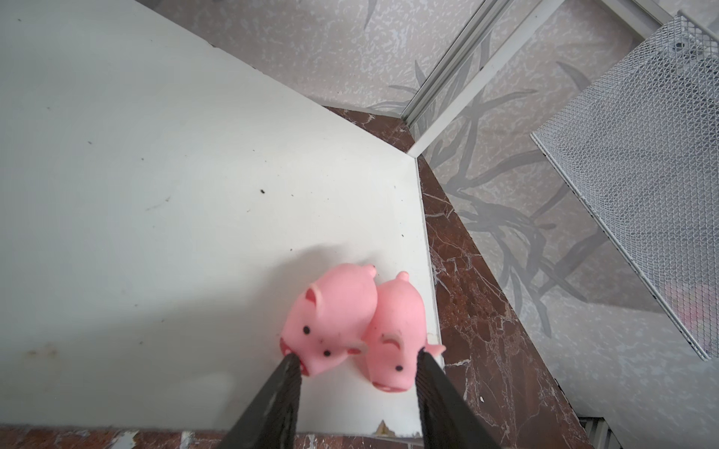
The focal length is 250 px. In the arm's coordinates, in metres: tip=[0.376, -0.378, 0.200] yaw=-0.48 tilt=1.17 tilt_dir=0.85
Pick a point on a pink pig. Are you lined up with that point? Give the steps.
Pink pig: at (333, 311)
Spot straight below the gripper: (328, 377)
Offset right in the image ≈ -0.011 m
Offset up in the image ≈ 0.018 m
Image right, in the arm's axes = (cos(yaw), sin(yaw)) = (cos(-0.48), sin(-0.48)) = (0.887, -0.462)
Image up, in the arm's axes = (-sin(yaw), cos(yaw)) = (0.462, 0.887)
Move = offset right × image right + offset up × image up = -0.011 × (0.887, -0.462) + 0.018 × (0.462, 0.887) = (-0.001, 0.021) m
Target = tip + move = (0.376, -0.378) + (-0.001, 0.021) = (0.375, -0.357) m
Distance to move = √((-0.001)² + 0.021²) = 0.021 m
Lined up (within 0.02 m)? 0.021 ≥ 0.02, so no
